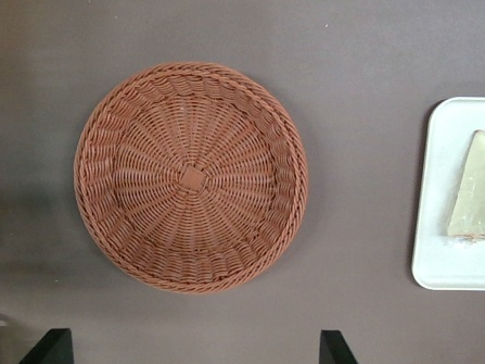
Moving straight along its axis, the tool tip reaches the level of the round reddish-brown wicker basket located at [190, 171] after 0.408 metres.
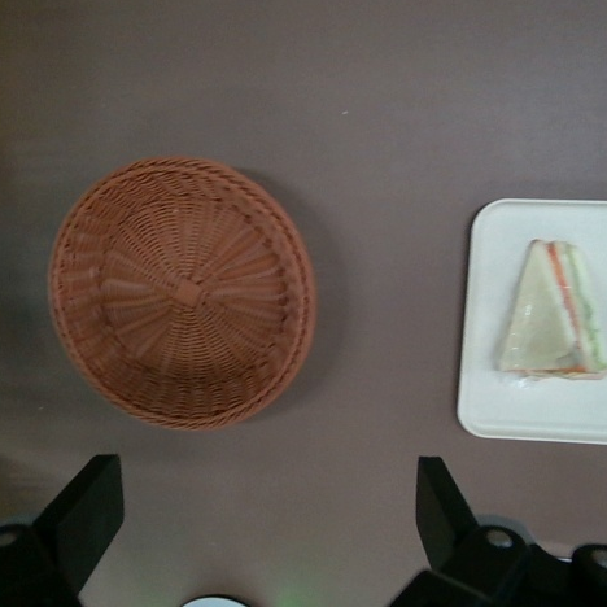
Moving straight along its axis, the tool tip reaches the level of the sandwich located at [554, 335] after 0.302 metres.
